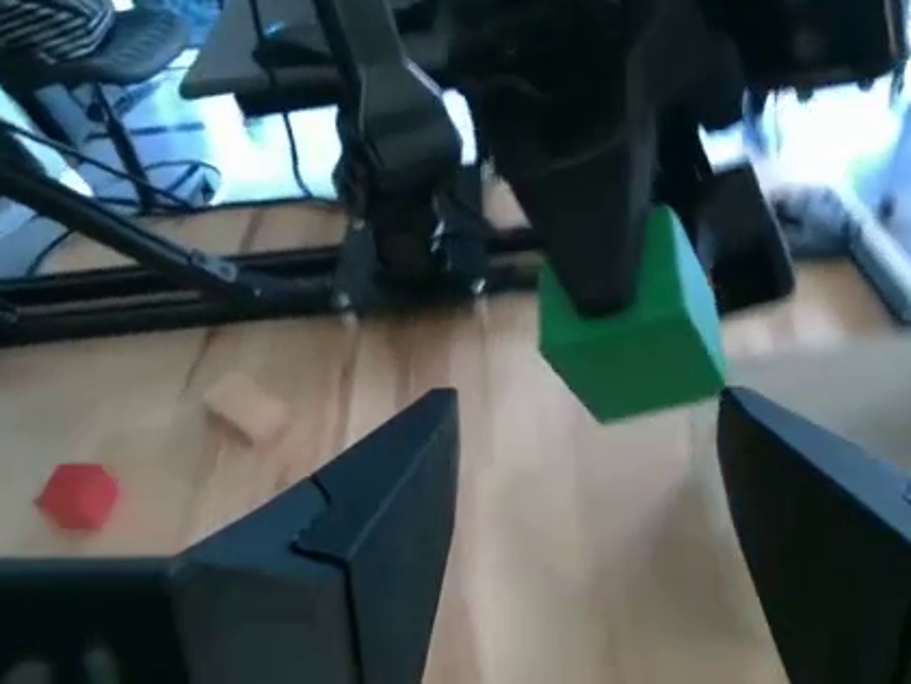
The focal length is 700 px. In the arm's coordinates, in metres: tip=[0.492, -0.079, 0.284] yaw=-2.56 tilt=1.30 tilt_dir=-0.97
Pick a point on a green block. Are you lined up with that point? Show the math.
Green block: pixel (635, 360)
Going straight down, the gripper lands: below the image
Gap right in the image: about 0.012 m
Gap up in the image: about 0.042 m
Image right, in the arm's axes = (cos(yaw), sin(yaw)) = (cos(-2.56), sin(-2.56)) = (-0.836, -0.549)
Image up, in the arm's axes = (-sin(yaw), cos(yaw)) = (0.549, -0.836)
Move = gap right * image right + gap up * image up = 0.012 * (-0.836, -0.549) + 0.042 * (0.549, -0.836) = (0.013, -0.042) m
Target = tip + move = (0.492, -0.079) + (0.013, -0.042) = (0.505, -0.121) m
Distance to move = sqrt(0.013^2 + (-0.042)^2) = 0.044 m
Lined up (within 0.02 m)? 0.044 >= 0.02, so no
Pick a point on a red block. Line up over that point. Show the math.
Red block: pixel (76, 501)
Going straight down, the gripper lands: below the image
Gap right in the image: about -0.300 m
Gap up in the image: about 0.186 m
Image right, in the arm's axes = (cos(yaw), sin(yaw)) = (cos(-2.56), sin(-2.56)) = (-0.836, -0.549)
Image up, in the arm's axes = (-sin(yaw), cos(yaw)) = (0.549, -0.836)
Move = gap right * image right + gap up * image up = -0.300 * (-0.836, -0.549) + 0.186 * (0.549, -0.836) = (0.353, 0.009) m
Target = tip + move = (0.492, -0.079) + (0.353, 0.009) = (0.845, -0.070) m
Distance to move = sqrt(0.353^2 + 0.009^2) = 0.353 m
Lined up before moving (within 0.02 m)? 0.353 >= 0.02, so no
